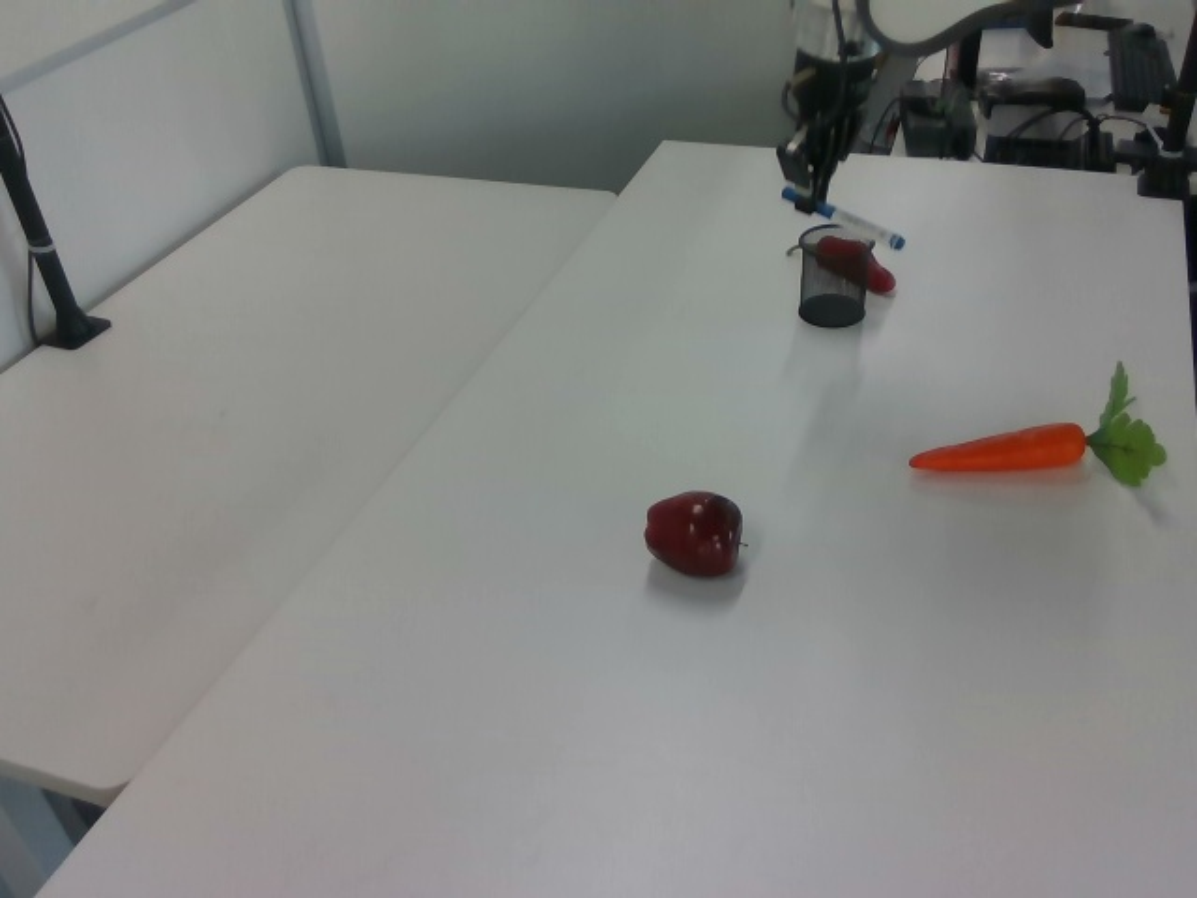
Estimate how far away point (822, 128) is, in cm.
111.4
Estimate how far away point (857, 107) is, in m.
1.094
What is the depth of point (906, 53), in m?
0.945
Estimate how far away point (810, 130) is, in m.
1.104
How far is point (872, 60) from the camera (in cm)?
107.7
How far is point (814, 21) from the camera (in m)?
1.035
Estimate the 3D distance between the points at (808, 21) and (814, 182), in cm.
17.0
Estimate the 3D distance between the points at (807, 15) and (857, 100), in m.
0.097
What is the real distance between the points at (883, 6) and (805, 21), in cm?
14.8
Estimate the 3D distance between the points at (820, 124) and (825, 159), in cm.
4.5
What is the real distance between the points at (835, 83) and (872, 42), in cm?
4.9
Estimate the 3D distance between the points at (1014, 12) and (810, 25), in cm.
21.1
